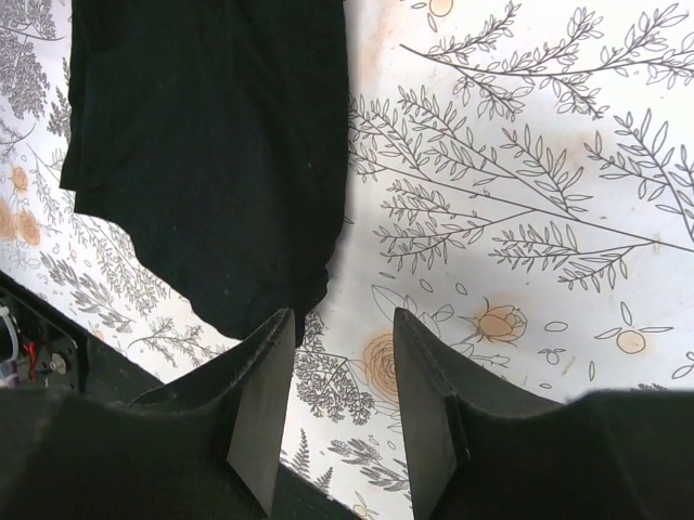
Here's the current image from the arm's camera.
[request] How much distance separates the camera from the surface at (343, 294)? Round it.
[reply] Roughly 0.21 meters.
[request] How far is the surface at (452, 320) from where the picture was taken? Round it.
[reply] Roughly 0.19 meters.
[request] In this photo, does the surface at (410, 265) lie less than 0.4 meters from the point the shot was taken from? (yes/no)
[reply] Yes.
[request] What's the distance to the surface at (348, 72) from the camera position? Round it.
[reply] Roughly 0.17 meters.
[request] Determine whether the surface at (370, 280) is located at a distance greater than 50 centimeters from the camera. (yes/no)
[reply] No.
